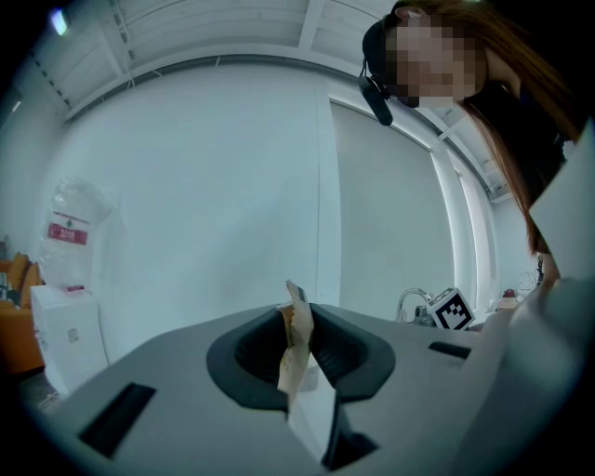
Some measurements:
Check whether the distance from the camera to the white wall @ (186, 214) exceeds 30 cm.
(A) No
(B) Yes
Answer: B
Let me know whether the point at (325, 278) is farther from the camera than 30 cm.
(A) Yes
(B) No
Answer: A
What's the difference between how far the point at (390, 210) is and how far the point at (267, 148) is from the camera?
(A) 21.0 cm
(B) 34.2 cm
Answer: B
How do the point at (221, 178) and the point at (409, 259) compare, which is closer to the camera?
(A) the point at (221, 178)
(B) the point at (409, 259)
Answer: A
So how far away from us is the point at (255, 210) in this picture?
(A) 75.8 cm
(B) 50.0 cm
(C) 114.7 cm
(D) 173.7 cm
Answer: B
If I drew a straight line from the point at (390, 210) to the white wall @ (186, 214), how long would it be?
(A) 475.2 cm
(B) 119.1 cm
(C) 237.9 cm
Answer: B
